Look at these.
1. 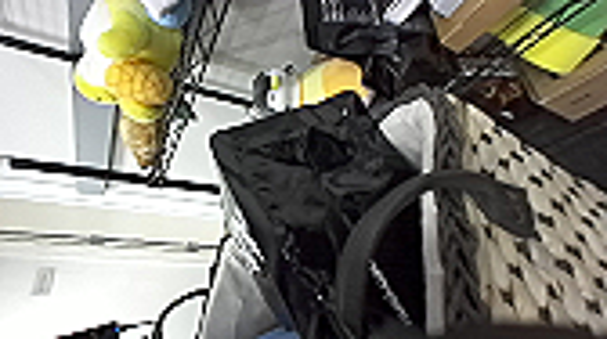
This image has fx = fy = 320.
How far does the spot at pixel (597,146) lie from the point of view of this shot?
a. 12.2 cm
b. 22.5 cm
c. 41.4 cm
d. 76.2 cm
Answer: d
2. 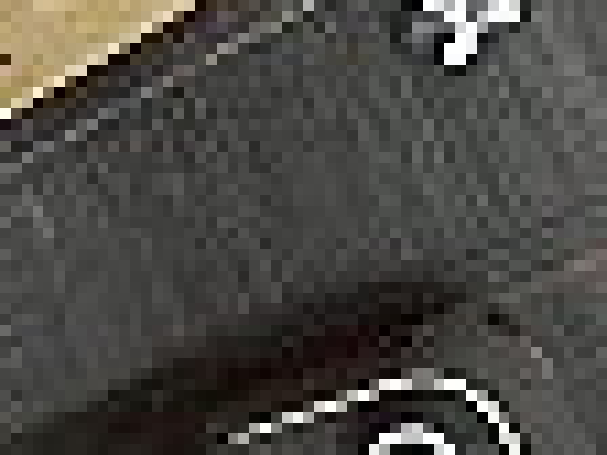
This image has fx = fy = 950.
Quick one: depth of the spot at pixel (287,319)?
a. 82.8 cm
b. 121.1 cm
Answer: a
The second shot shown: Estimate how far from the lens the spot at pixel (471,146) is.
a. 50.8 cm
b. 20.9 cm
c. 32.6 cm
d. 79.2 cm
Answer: d
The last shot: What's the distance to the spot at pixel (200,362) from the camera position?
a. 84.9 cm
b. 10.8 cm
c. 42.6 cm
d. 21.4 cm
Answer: a
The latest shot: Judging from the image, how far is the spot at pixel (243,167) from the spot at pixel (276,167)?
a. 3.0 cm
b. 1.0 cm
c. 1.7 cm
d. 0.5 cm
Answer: a
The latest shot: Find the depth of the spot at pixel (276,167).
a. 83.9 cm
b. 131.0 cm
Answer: a
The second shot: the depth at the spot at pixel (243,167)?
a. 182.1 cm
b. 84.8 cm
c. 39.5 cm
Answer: b
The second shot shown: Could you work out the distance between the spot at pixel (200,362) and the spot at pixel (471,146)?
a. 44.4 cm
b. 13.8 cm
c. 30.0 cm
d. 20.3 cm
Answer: c
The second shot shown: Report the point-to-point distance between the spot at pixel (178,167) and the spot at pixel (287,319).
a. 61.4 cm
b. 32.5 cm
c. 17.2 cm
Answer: c
